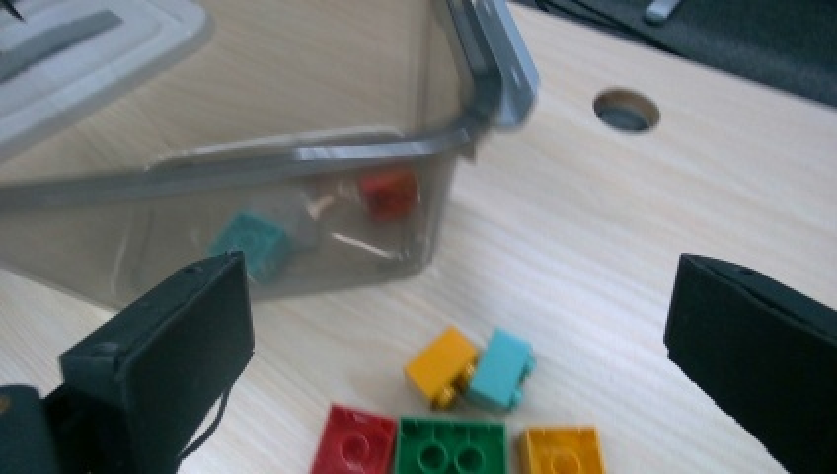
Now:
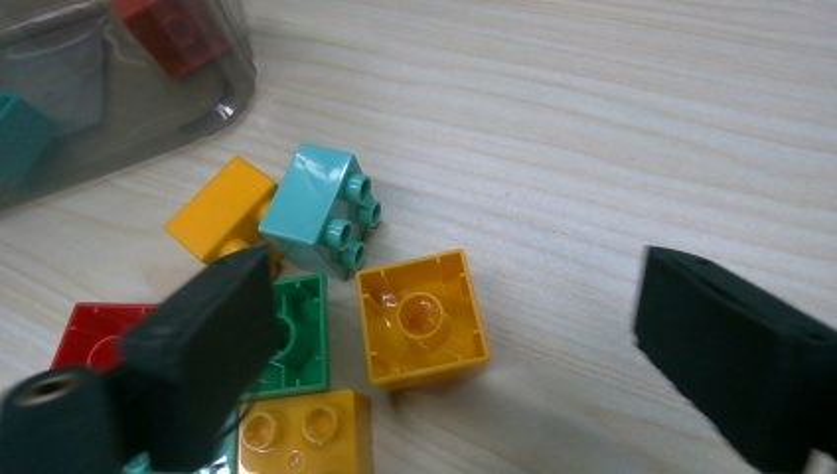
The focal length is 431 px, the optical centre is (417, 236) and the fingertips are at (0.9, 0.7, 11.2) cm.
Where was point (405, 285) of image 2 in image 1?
[557, 443]
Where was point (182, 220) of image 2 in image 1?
[417, 366]
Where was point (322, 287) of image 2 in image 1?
[505, 433]
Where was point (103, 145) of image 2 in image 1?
[322, 267]
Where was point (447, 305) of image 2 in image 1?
[584, 465]
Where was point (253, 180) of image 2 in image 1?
[464, 347]
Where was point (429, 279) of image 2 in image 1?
[573, 443]
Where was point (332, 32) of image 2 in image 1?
[490, 212]
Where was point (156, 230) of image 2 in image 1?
[354, 342]
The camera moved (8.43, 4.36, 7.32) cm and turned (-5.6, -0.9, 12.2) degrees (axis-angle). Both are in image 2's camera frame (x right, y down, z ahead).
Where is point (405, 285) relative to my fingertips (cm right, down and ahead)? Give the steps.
Same point in image 1: (557, 443)
Lens distortion: small
With the camera's turn undone = (557, 443) rotated by (5.6, 0.9, -12.2) degrees = (594, 361)
Disparity in x = 594 - 405 = 189 px
Pixels from centre = 594 - 417 = 177 px
Depth = (focal length * move right - pixels from centre * move ahead) / disparity = (431 * 8.43 - 177 * 7.32) / 189 = (3633.33 - 1295.64) / 189 = 2337.69 / 189 = 12.4 cm
Right of the camera = (x - centre x) * depth / focal length = (405 - 417) * 12.4 / 431 = -0.3 cm
Down from the camera = (y - centre y) * depth / focal length = (285 - 236) * 12.4 / 431 = 1.4 cm
From the fingertips = (right, down, depth) - fingertips = (-0.3, 1.4, 12.4) - (0.9, 0.7, 11.2) = (-1.2, 0.7, 1.2) cm
Between the fingers? maybe
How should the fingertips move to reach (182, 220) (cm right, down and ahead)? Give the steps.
Same point in image 1: (417, 366)
Lens distortion: small
With the camera's turn undone = (417, 366) rotated by (5.6, 0.9, -12.2) degrees = (446, 318)
Disparity in x = 446 - 182 = 264 px
Pixels from centre = 446 - 417 = 29 px
Depth = (focal length * move right - pixels from centre * move ahead) / disparity = (431 * 8.43 - 29 * 7.32) / 264 = (3633.33 - 212.28) / 264 = 3421.05 / 264 = 13.0 cm
Right of the camera = (x - centre x) * depth / focal length = (182 - 417) * 13.0 / 431 = -7.1 cm
Down from the camera = (y - centre y) * depth / focal length = (220 - 236) * 13.0 / 431 = -0.5 cm
From the fingertips = (right, down, depth) - fingertips = (-7.1, -0.5, 13.0) - (0.9, 0.7, 11.2) = (-8.0, -1.2, 1.8) cm
Between the fingers? no
